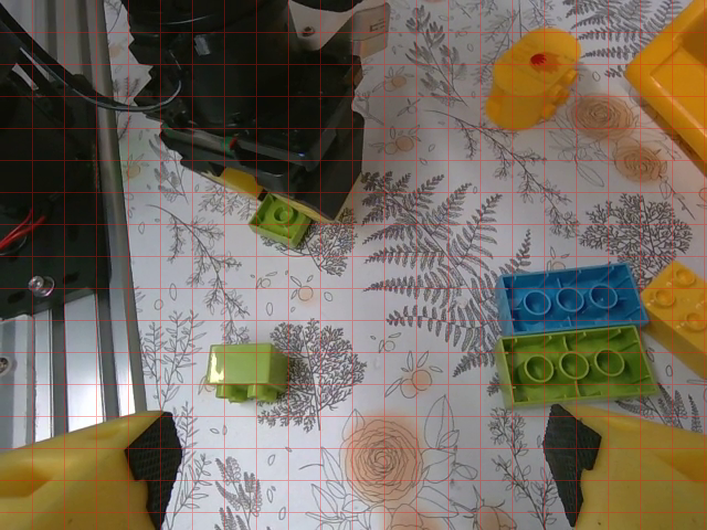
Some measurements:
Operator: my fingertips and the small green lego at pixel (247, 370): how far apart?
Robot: 12.4 centimeters.
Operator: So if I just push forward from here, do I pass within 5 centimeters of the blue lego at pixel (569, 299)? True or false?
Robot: False.
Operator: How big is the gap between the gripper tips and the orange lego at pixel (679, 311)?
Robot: 19.0 centimeters.
